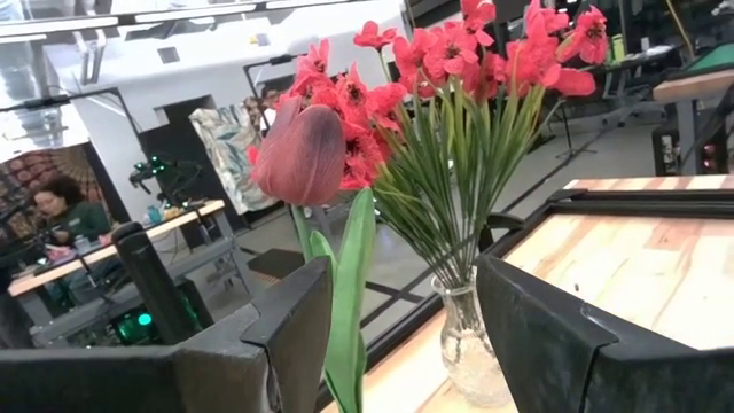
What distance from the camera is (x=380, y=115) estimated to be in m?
0.25

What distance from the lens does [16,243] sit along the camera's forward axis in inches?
96.55

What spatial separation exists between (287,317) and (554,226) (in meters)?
0.72

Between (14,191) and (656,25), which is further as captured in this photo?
(656,25)

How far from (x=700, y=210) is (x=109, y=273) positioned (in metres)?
2.91

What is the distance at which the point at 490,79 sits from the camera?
0.28 meters

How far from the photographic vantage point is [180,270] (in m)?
2.64

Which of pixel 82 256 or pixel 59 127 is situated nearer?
pixel 82 256

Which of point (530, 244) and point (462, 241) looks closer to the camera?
point (462, 241)

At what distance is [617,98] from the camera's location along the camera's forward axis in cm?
425.0

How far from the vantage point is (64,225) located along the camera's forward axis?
2566mm

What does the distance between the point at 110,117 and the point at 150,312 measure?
264.7 cm

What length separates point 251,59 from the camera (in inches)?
175.57

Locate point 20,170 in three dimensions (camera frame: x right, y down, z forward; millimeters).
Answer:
(-2635, -300, 2764)

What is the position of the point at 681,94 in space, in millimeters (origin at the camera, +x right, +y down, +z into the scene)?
(1300, -483, 1536)

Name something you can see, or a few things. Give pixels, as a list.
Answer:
- clear vase (465,345)

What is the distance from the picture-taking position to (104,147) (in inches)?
134.39

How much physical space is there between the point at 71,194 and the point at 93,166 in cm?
63.1
